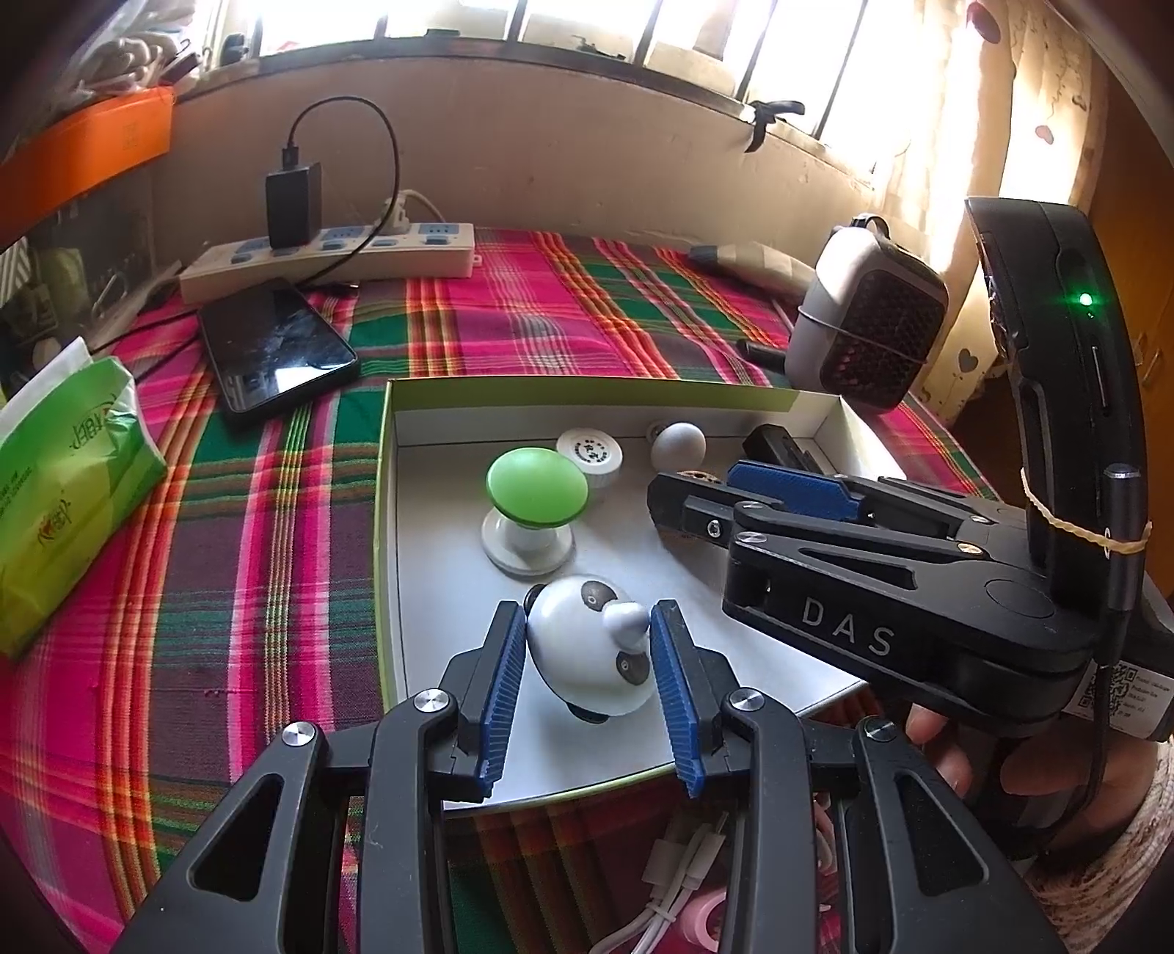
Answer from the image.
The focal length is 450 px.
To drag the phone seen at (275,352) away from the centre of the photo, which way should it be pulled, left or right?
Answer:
Left.
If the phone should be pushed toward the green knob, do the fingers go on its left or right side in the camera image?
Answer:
Left.
